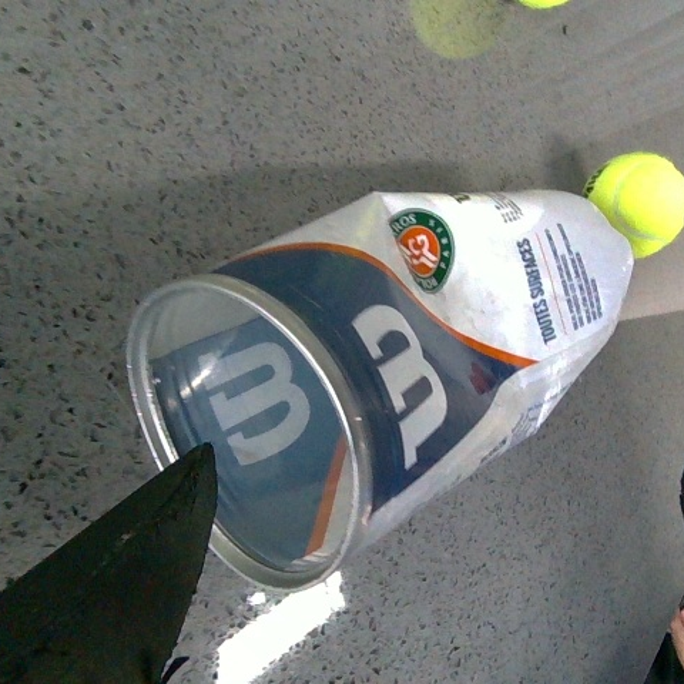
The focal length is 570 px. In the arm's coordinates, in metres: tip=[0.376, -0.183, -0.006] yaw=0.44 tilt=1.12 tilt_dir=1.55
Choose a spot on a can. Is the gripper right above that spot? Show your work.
Can: at (352, 364)
Spot straight below the gripper: (362, 484)
Gap right in the picture ≈ -0.005 m
Gap up in the picture ≈ 0.025 m
Picture right, in the arm's axes = (cos(yaw), sin(yaw)) = (cos(0.44), sin(0.44)) = (0.905, 0.426)
Picture up, in the arm's axes = (-sin(yaw), cos(yaw)) = (-0.426, 0.905)
Move = gap right × picture right + gap up × picture up = -0.005 × (0.905, 0.426) + 0.025 × (-0.426, 0.905) = (-0.015, 0.020) m
Goal = tip + move = (0.376, -0.183) + (-0.015, 0.020) = (0.361, -0.163) m
Distance to move = √((-0.015)² + 0.020²) = 0.025 m
Lined up (within 0.02 m)? 0.025 ≥ 0.02, so no
